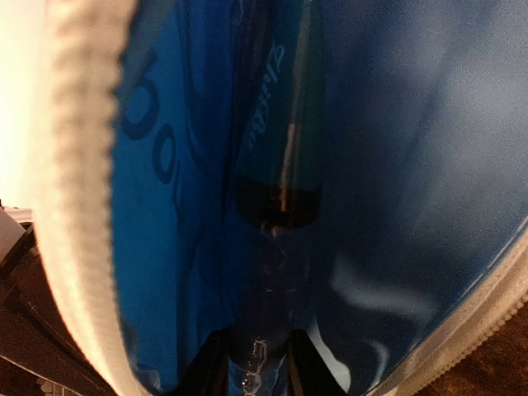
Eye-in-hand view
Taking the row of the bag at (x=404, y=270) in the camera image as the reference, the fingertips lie below it.
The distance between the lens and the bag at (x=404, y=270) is 67 mm.
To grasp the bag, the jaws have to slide right.
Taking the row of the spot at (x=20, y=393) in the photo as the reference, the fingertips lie above it.
